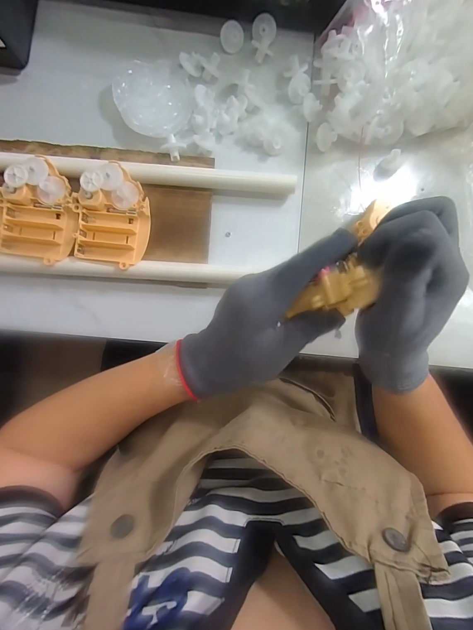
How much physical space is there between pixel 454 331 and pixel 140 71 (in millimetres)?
469

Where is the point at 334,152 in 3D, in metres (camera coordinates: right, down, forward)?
(0.116, -0.192, 0.366)

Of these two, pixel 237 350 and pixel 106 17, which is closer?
pixel 237 350

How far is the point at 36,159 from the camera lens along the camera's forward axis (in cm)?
31.2

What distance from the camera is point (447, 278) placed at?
0.596 feet

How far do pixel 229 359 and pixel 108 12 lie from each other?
437 mm

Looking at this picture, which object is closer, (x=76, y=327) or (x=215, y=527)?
(x=215, y=527)

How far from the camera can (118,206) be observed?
319 millimetres

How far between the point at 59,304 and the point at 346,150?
1.226ft

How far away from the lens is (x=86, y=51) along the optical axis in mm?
357

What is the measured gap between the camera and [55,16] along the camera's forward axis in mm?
362

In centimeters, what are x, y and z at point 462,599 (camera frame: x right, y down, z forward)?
(12.2, 15.4, 16.8)

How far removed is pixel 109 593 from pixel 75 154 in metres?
0.39

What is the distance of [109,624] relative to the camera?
144 millimetres

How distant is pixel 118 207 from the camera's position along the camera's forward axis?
31.9 centimetres

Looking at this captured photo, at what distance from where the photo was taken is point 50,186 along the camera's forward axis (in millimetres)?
313

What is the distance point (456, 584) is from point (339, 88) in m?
0.43

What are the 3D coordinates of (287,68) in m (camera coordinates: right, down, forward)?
(0.059, -0.286, 0.361)

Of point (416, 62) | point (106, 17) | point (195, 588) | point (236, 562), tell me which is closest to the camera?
point (195, 588)

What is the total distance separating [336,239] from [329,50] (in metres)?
0.28

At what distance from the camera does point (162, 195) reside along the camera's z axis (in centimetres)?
34.4

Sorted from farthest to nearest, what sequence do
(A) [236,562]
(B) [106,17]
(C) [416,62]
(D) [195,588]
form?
1. (B) [106,17]
2. (C) [416,62]
3. (A) [236,562]
4. (D) [195,588]

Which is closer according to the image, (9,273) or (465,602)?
(465,602)
